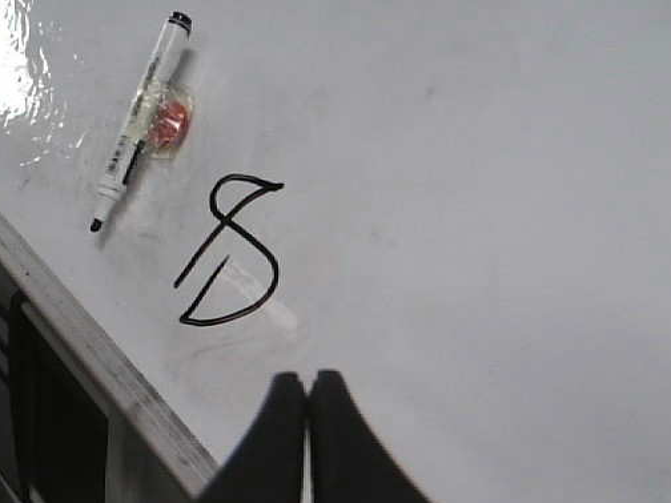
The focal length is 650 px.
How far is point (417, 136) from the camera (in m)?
0.318
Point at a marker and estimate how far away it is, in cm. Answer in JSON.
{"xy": [176, 31], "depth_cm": 38.3}
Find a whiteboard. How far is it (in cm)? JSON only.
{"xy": [489, 120], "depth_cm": 30.4}
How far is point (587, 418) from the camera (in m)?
0.245
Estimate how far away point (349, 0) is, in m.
0.366
